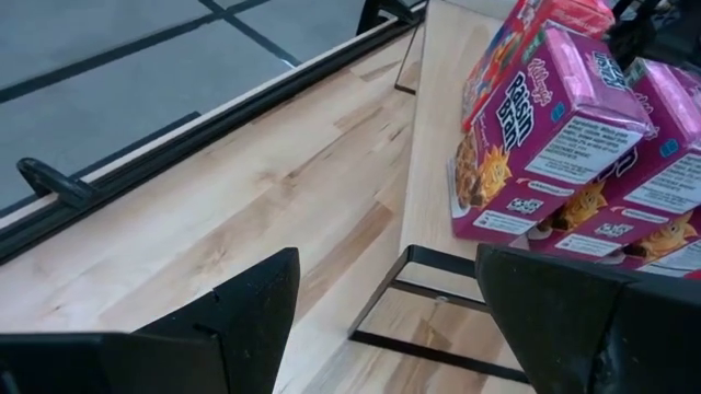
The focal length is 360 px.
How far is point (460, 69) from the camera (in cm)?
37.8
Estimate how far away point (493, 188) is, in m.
0.211
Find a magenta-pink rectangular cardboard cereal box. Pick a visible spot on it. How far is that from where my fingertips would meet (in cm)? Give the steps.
Where the fingertips would meet: at (386, 262), depth: about 11.0 cm
Magenta-pink rectangular cardboard cereal box: at (561, 120), depth: about 16.3 cm
Ahead = object depth - fingertip depth = 16.3 - 11.0 = 5.3 cm
Right of the fingertips: about 8.6 cm
Down from the fingertips: about -5.6 cm
Distance = sqrt(ahead^2 + right^2 + down^2) = sqrt(5.3^2 + 8.6^2 + (-5.6)^2) = 11.6 cm
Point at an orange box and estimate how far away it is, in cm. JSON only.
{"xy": [583, 16], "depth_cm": 20.7}
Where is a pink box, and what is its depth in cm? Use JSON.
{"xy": [646, 189], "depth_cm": 18.5}
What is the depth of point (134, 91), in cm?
142.2
